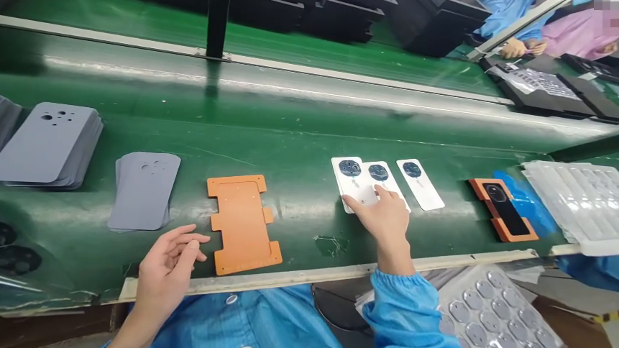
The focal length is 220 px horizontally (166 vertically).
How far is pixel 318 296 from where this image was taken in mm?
1134

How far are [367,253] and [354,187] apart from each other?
0.568 ft

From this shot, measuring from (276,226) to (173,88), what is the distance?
18.18 inches

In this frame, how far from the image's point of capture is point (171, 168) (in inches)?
14.50

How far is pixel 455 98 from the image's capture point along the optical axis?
0.992 meters

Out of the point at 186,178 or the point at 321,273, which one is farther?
the point at 321,273

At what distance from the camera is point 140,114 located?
40.3 centimetres

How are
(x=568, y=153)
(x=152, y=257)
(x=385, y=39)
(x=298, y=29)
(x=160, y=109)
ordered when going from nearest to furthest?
(x=152, y=257)
(x=160, y=109)
(x=298, y=29)
(x=385, y=39)
(x=568, y=153)

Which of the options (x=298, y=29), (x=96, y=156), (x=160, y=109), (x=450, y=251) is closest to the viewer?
(x=96, y=156)

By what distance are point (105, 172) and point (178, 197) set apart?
0.136 meters

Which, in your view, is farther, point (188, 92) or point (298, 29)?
point (298, 29)

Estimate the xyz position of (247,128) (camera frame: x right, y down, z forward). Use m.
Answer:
(-0.141, -0.136, 0.482)

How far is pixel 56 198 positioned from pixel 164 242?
21.2 cm

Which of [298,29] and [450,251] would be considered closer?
[450,251]

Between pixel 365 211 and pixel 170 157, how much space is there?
0.386 meters

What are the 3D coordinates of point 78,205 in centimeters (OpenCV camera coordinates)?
(-36.5, 6.9, 30.3)

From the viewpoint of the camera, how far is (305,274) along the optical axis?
42.2cm

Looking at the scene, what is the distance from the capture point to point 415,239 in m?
0.559

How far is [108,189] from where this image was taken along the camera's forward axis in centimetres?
32.9

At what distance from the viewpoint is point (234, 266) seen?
1.148 feet

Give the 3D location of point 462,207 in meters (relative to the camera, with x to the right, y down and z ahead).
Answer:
(0.385, 0.109, 0.682)

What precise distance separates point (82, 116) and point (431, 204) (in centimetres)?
75.8

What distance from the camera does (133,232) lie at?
12.54 inches
